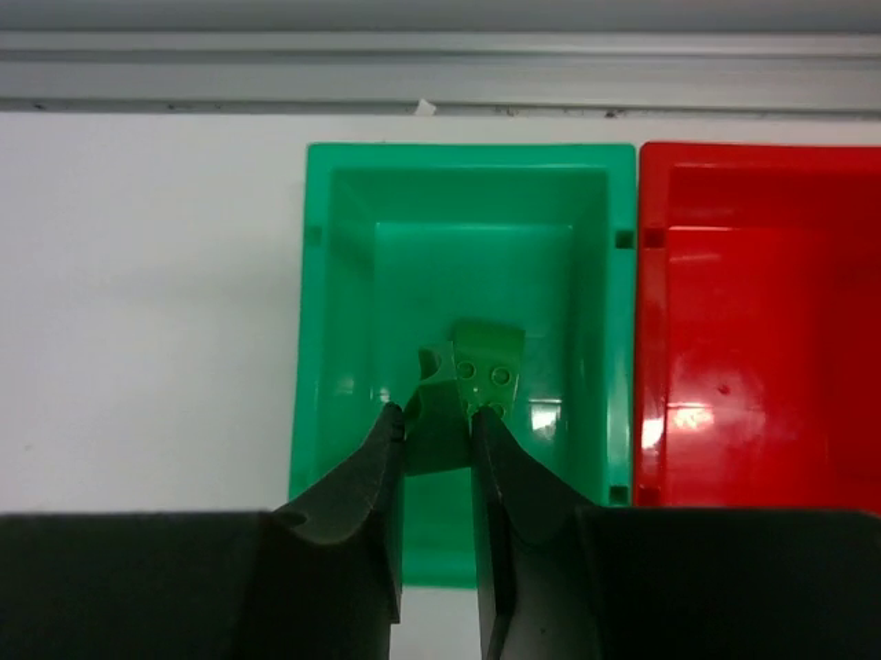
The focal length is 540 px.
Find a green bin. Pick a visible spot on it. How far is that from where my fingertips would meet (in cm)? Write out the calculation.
Where the fingertips would meet: pixel (439, 418), depth ≈ 14.9 cm
Green bin: pixel (427, 237), depth ≈ 27.1 cm
Ahead = object depth - fingertip depth = 27.1 - 14.9 = 12.2 cm
Right of the fingertips ≈ -0.8 cm
Down from the fingertips ≈ -7.2 cm
Distance = √(ahead² + right² + down²) = √(12.2² + (-0.8)² + (-7.2)²) = 14.2 cm
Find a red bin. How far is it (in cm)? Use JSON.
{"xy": [757, 398], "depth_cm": 25.4}
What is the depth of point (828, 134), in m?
0.273
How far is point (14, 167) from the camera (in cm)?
29.8
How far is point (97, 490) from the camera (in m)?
0.281
